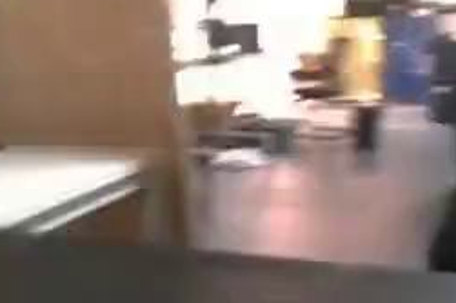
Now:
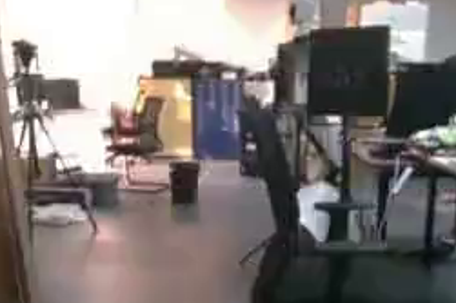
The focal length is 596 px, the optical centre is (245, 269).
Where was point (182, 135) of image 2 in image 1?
[370, 77]
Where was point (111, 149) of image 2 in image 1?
[297, 93]
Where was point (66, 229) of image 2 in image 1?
[244, 173]
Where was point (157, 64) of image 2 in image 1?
[351, 3]
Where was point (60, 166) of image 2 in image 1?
[244, 110]
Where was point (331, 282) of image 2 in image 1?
out of view
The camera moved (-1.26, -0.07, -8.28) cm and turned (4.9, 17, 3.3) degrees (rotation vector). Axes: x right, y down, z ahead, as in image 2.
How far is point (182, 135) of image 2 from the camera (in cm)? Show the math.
Match in image 1: (370, 77)
Lens distortion: small
Without the rotation = (370, 77) rotated by (-4.9, -17, -3.3) degrees = (181, 133)
Shift in y = 133 − 135 = -2 px, too small to triangulate
Depth by eye ≈ 598.8 cm
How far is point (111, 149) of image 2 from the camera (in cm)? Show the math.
Match in image 1: (297, 93)
Lens distortion: small
Without the rotation = (297, 93) rotated by (-4.9, -17, -3.3) degrees = (110, 147)
Shift in y = 147 − 149 = -2 px, too small to triangulate
Depth by eye ≈ 567.9 cm
